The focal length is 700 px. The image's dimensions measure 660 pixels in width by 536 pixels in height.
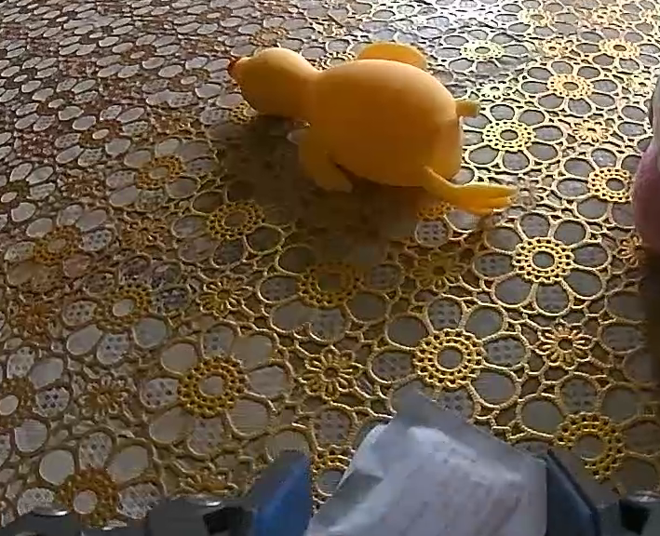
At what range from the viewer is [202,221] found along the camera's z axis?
0.773 ft

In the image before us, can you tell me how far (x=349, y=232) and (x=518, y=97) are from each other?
10.1cm

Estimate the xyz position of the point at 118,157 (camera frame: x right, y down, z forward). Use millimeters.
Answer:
(-85, -44, 267)

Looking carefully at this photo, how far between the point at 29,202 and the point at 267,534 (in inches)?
7.89

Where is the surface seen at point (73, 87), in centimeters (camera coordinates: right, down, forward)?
(-12.5, -8.7, 31.3)

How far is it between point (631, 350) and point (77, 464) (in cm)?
15.6

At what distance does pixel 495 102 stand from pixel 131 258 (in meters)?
0.15

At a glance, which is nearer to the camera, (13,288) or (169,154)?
(13,288)

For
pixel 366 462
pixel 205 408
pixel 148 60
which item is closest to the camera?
pixel 366 462

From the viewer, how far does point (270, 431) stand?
0.18 meters

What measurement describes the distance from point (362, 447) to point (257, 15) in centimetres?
25.3

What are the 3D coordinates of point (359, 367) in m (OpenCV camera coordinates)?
(0.008, 0.027, 0.188)

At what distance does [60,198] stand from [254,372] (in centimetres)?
11.8

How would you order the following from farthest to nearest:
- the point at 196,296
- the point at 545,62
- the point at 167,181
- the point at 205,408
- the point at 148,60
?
the point at 148,60, the point at 545,62, the point at 167,181, the point at 196,296, the point at 205,408

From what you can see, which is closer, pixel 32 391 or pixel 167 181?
pixel 32 391

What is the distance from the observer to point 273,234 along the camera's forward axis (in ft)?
0.74

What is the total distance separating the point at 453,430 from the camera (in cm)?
15.9

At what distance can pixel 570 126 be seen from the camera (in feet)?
0.83

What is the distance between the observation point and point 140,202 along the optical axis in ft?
0.81

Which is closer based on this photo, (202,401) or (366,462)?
(366,462)

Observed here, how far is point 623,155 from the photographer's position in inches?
9.42

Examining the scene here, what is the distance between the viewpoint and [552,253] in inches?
8.23

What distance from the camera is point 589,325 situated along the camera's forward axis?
0.19 metres
